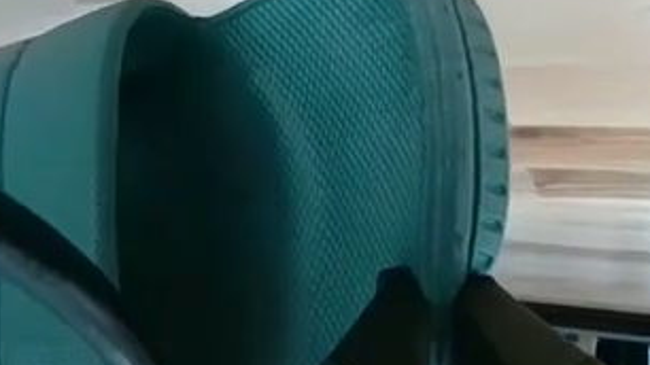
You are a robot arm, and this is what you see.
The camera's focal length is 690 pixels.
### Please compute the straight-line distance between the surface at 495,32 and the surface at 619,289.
roughly 35.5 centimetres

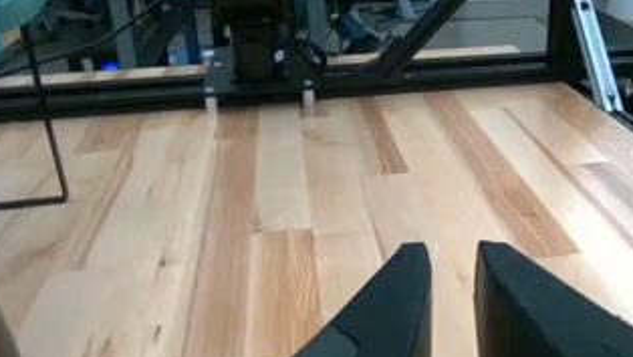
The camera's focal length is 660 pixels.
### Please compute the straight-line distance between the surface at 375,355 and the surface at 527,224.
roughly 42.3 centimetres

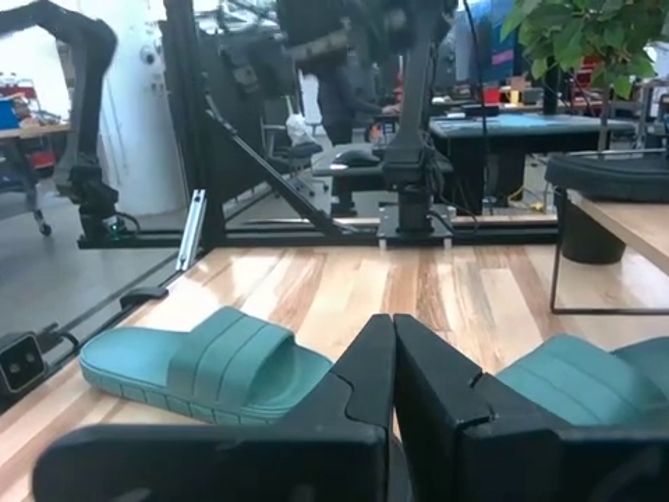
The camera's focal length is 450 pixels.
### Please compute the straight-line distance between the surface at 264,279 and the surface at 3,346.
roughly 32.9 centimetres

